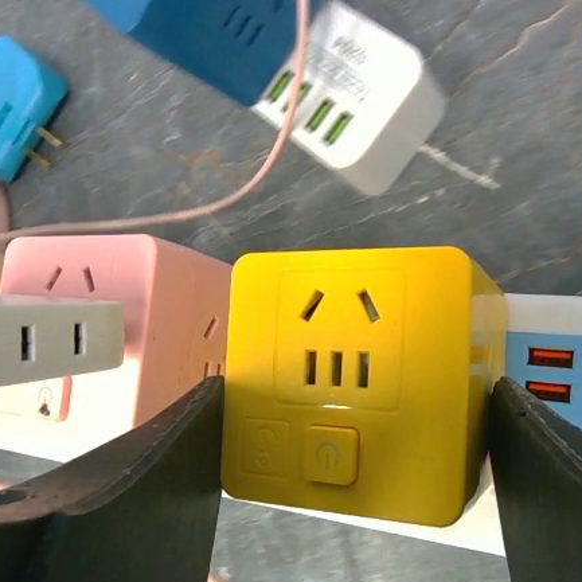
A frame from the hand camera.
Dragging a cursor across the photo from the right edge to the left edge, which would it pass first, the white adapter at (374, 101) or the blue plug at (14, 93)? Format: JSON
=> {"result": "the white adapter"}
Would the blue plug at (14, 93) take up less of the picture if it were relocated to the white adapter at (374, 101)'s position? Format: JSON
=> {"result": "no"}
